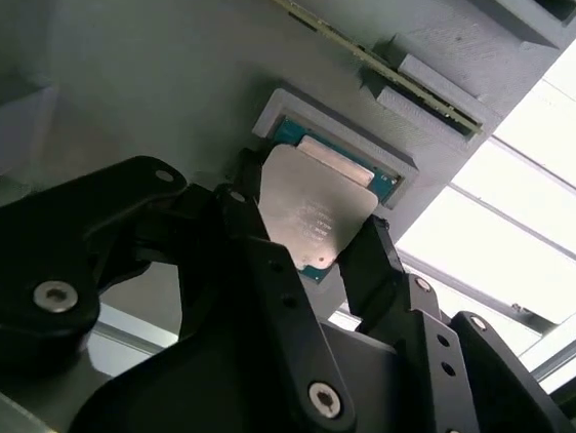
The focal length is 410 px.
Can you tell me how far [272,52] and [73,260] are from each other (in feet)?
0.31

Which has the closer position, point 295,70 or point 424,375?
point 424,375

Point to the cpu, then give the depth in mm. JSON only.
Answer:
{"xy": [315, 207], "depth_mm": 144}

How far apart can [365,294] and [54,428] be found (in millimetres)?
98

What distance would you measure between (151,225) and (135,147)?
0.211 ft

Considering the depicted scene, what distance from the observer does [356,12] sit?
0.13 metres

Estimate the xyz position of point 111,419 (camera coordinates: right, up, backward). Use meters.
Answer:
(-0.024, -0.027, -0.053)

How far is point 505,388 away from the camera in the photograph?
93mm

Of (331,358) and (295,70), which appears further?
(295,70)

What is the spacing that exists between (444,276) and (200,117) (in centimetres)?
12.7

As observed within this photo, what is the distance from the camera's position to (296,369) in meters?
0.06

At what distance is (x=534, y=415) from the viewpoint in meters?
0.09

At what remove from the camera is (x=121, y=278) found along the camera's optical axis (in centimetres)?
9.7

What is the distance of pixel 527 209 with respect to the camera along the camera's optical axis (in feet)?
0.55

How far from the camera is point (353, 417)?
61mm

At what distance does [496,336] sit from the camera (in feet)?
0.35

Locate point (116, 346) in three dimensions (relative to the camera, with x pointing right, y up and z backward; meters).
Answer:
(-0.093, -0.071, -0.217)
